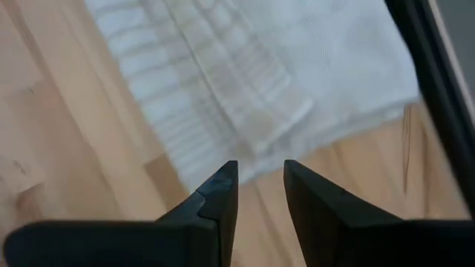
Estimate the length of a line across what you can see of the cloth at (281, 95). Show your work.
Physical size ≈ 27.9 cm
Edge pixels: (133, 95), (417, 95)
Size in pixels = 417 - 133 = 284 px
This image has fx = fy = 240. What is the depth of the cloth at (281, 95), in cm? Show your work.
Depth = focal length × physical size / size in pixels = 240 × 27.9 / 284 = 23.6 cm
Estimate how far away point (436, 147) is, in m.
0.244
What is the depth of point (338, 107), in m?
0.237
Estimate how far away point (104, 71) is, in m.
0.224
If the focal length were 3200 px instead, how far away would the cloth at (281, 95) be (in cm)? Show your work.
Depth = focal length × physical size / size in pixels = 3200 × 27.9 / 284 = 314.4 cm
